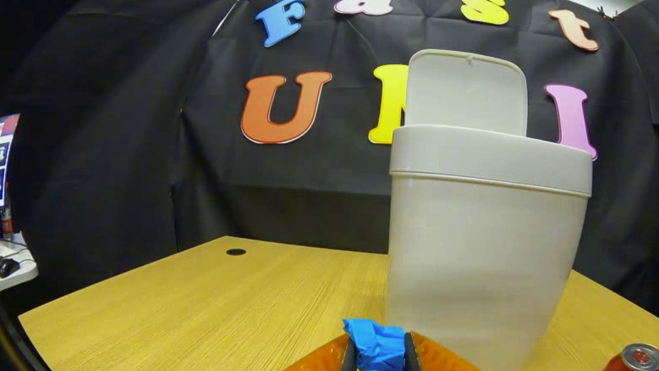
Would point (440, 313) be farther from the viewpoint than point (327, 195)?
no
Which one is deeper in the image, point (364, 246) or point (595, 326)?
point (364, 246)
Tell me the distance from the viewpoint to point (474, 28).
27.1 in
